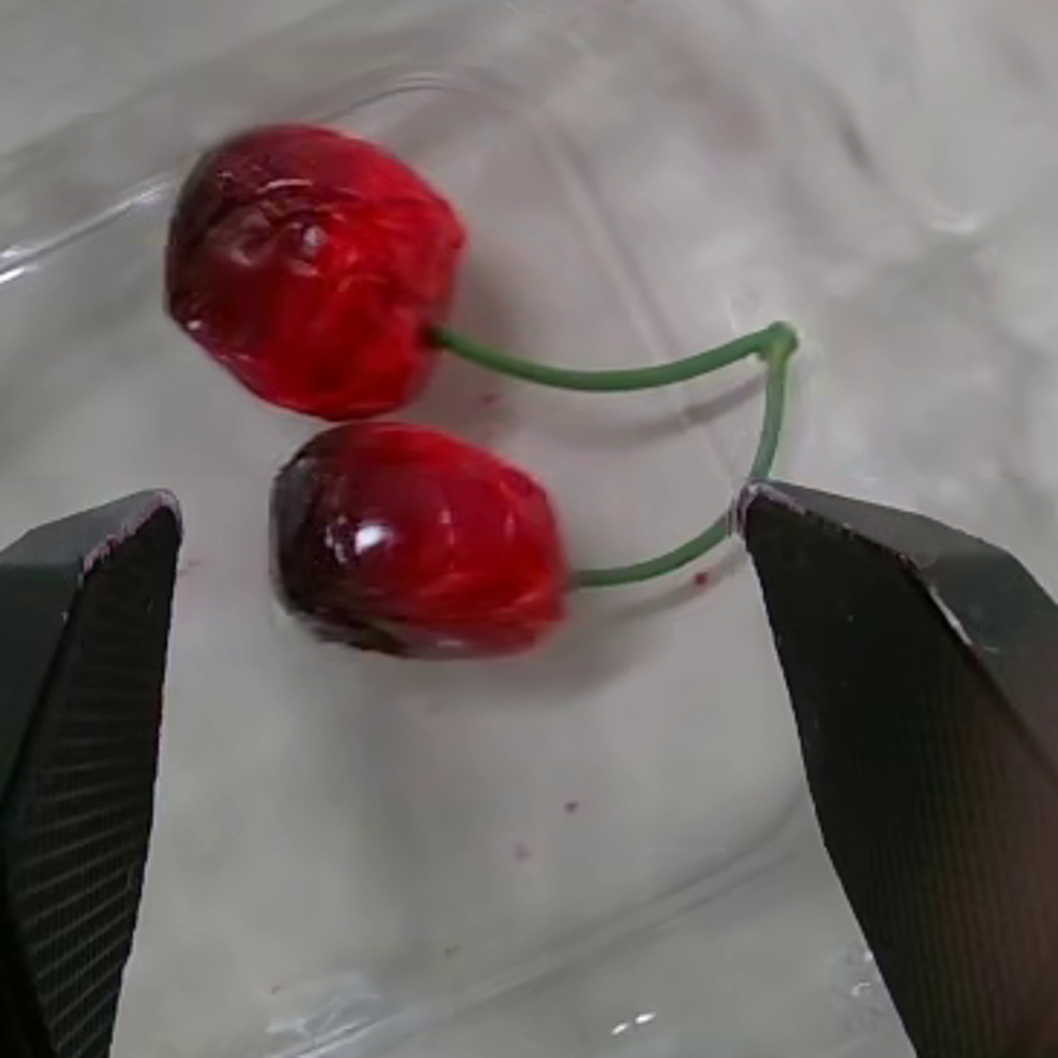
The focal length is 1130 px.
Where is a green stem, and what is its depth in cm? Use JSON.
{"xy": [776, 342], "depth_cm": 13.5}
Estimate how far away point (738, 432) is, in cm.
13.6
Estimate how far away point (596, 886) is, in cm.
13.7
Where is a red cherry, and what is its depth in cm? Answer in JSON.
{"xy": [313, 255], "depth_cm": 11.9}
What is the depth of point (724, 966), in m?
0.136
